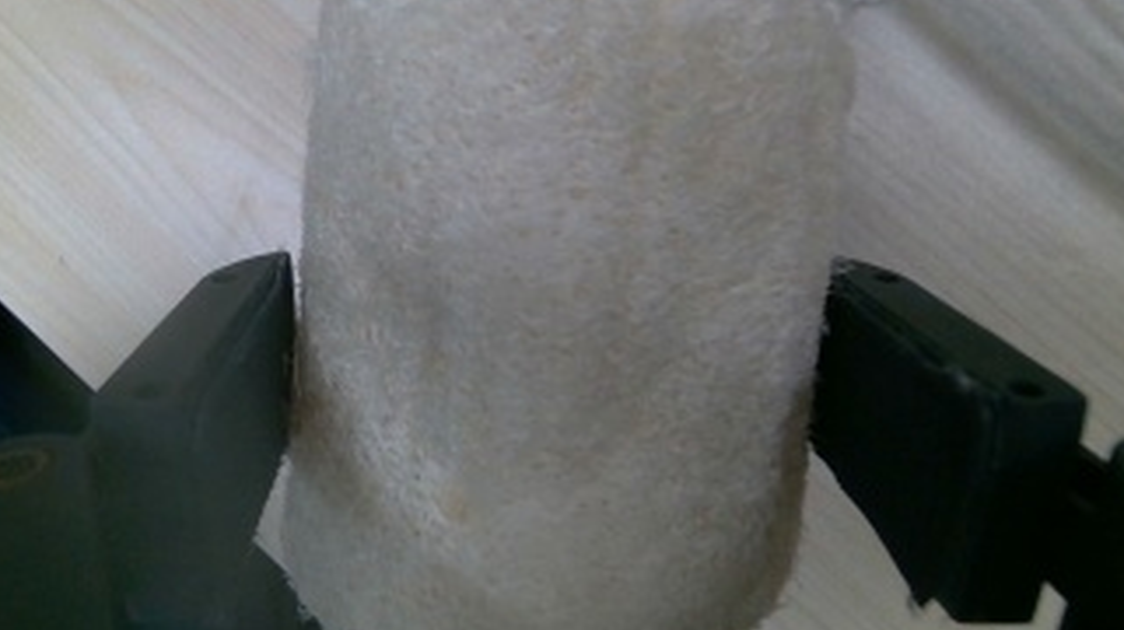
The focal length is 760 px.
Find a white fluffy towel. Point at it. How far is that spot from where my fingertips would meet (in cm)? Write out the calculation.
Where the fingertips would meet: pixel (535, 299), depth ≈ 11.2 cm
White fluffy towel: pixel (586, 89), depth ≈ 6.7 cm
Forward = object depth - fingertip depth = 6.7 - 11.2 = -4.5 cm
Right of the fingertips ≈ 0.1 cm
Down from the fingertips ≈ -2.1 cm
Straight-line distance = sqrt(forward^2 + right^2 + down^2) = sqrt((-4.5)^2 + 0.1^2 + (-2.1)^2) = 5.0 cm
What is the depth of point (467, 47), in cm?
6.8
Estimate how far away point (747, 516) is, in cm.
8.0
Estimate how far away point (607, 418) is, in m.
0.074
